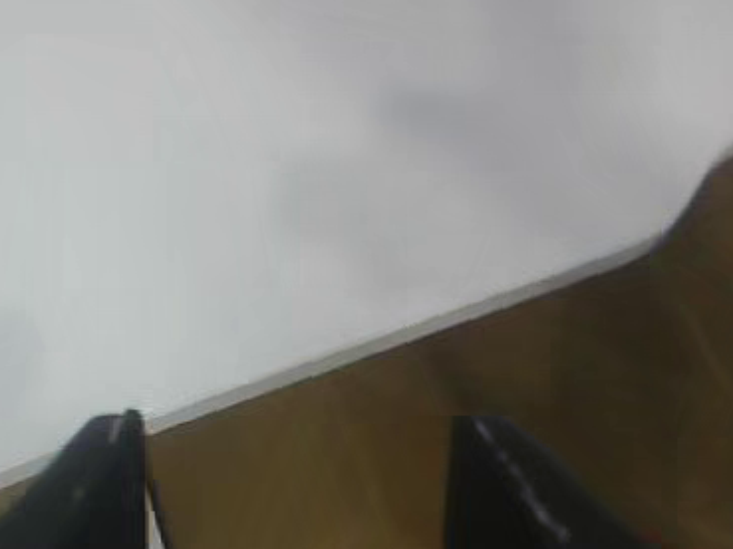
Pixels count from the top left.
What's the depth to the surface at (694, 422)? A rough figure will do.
115 centimetres
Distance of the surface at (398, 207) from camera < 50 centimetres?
yes
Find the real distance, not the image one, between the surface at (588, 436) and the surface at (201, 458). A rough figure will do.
43 centimetres
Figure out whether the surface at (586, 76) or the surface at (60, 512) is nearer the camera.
the surface at (60, 512)
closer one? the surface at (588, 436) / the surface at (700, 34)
the surface at (700, 34)
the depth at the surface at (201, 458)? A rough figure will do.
108 centimetres
